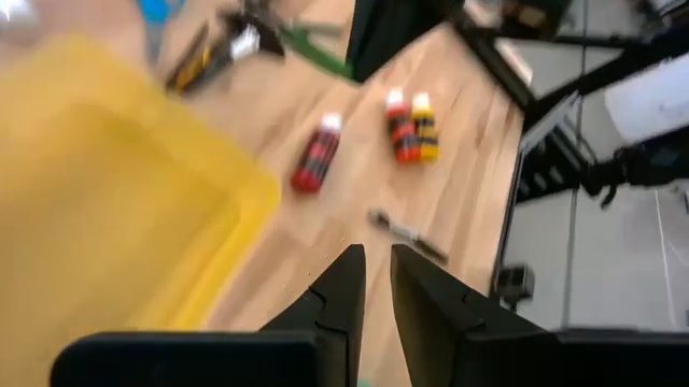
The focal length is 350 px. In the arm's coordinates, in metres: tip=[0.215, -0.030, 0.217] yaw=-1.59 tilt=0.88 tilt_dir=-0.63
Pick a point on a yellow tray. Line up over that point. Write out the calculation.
Yellow tray: pixel (140, 200)
Where the gripper would land: (202, 295)
Offset right in the image ≈ -0.059 m
Offset up in the image ≈ 0.074 m
Image right, in the arm's axes = (cos(yaw), sin(yaw)) = (cos(-1.59), sin(-1.59)) = (-0.019, -1.000)
Image up, in the arm's axes = (-sin(yaw), cos(yaw)) = (1.000, -0.019)
Move = offset right × image right + offset up × image up = -0.059 × (-0.019, -1.000) + 0.074 × (1.000, -0.019) = (0.075, 0.058) m
Goal = tip + move = (0.215, -0.030) + (0.075, 0.058) = (0.290, 0.028) m
Length of the move = √(0.075² + 0.058²) = 0.095 m
Already lined up (within 0.02 m)? 0.095 ≥ 0.02, so no
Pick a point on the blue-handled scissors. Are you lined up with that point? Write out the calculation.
Blue-handled scissors: pixel (156, 20)
Where the gripper would land: (202, 295)
Offset right in the image ≈ -0.077 m
Offset up in the image ≈ 0.257 m
Image right, in the arm's axes = (cos(yaw), sin(yaw)) = (cos(-1.59), sin(-1.59)) = (-0.019, -1.000)
Image up, in the arm's axes = (-sin(yaw), cos(yaw)) = (1.000, -0.019)
Move = offset right × image right + offset up × image up = -0.077 × (-0.019, -1.000) + 0.257 × (1.000, -0.019) = (0.258, 0.072) m
Goal = tip + move = (0.215, -0.030) + (0.258, 0.072) = (0.473, 0.042) m
Length of the move = √(0.258² + 0.072²) = 0.268 m
Lined up (within 0.02 m)? 0.268 ≥ 0.02, so no
